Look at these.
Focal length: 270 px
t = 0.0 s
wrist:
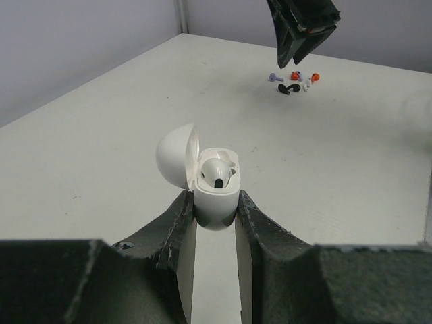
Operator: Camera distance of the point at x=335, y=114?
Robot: Approx. 474 mm.
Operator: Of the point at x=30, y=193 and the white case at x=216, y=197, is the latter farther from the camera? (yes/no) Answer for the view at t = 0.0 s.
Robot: No.
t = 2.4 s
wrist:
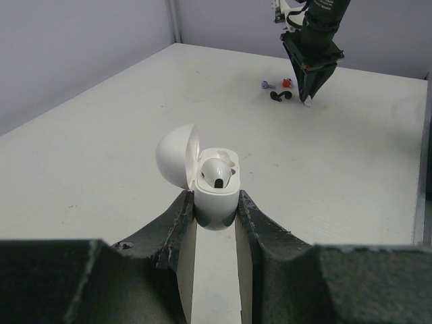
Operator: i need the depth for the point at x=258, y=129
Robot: Approx. 479 mm.
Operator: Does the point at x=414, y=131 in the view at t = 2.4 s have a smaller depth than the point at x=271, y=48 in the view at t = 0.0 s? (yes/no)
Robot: Yes.
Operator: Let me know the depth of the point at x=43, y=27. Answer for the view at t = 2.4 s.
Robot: Approx. 555 mm.
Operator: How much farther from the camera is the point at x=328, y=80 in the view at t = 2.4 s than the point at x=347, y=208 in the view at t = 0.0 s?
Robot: 272 mm.
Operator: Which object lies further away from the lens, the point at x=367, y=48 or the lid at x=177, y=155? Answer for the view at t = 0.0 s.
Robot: The point at x=367, y=48.
